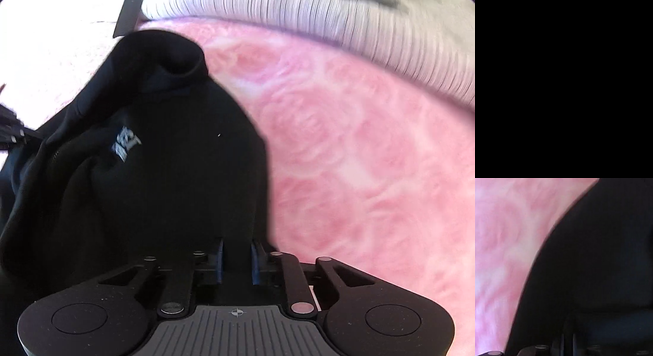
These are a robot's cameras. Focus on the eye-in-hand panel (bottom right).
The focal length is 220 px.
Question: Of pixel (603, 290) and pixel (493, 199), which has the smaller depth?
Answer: pixel (603, 290)

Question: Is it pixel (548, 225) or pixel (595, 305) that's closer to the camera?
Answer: pixel (595, 305)

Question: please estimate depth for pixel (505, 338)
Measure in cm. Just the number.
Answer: 18.5

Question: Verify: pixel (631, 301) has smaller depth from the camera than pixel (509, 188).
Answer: yes

